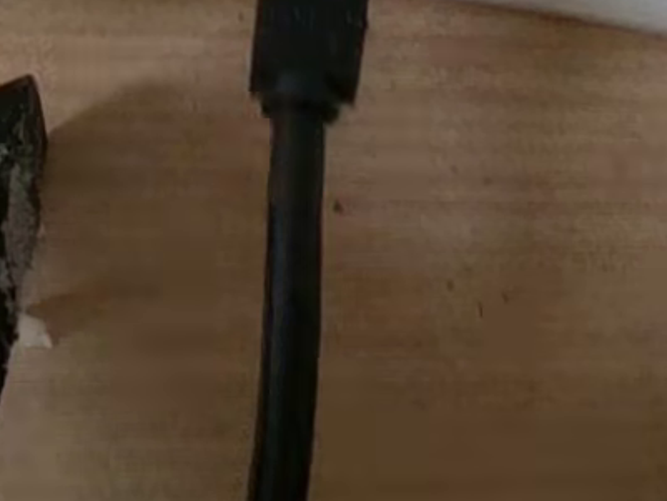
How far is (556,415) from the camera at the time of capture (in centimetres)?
12.3

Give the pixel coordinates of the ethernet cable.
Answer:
(285, 358)

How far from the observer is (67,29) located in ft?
0.422

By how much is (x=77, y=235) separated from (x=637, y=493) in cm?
6.9

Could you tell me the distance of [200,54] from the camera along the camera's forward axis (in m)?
0.130

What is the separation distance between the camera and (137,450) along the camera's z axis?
11.6 centimetres

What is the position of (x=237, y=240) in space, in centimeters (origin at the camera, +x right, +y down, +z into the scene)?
(-1.1, -0.1, 12.5)

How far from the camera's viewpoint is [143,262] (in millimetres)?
122

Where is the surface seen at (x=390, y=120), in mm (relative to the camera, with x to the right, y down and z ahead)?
(7, -16, 130)

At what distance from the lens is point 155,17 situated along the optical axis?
0.428ft

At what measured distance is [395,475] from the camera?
12.0 centimetres

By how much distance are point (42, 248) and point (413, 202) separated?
4.3 centimetres

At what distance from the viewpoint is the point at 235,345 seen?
0.122m

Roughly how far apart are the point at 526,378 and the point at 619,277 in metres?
0.017
